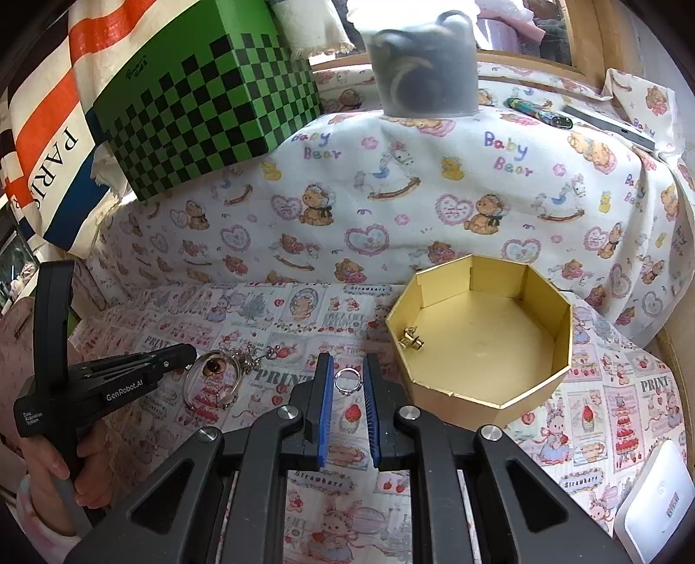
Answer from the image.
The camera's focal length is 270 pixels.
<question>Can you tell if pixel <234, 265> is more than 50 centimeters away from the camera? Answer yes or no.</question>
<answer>no</answer>
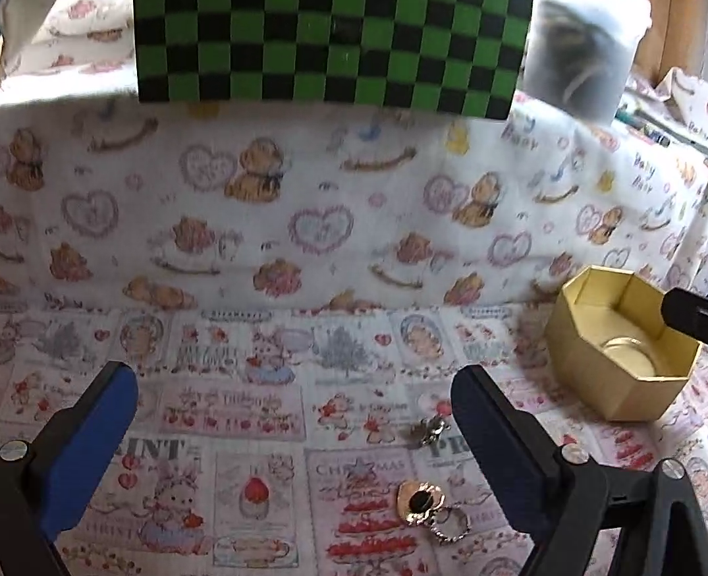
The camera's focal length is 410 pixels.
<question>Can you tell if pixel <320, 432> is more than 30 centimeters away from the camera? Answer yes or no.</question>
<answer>no</answer>
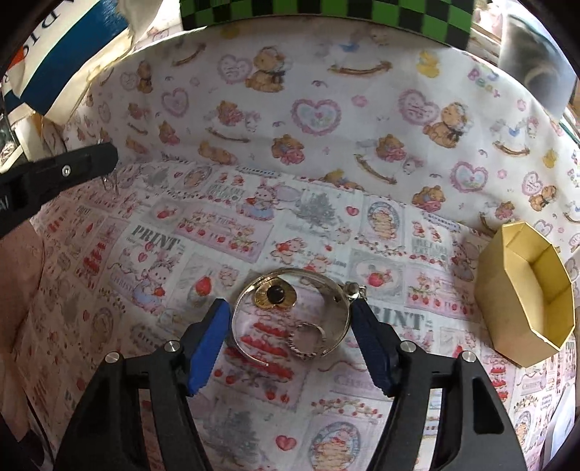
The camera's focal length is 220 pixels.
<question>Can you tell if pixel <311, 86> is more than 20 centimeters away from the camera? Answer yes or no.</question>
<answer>no</answer>
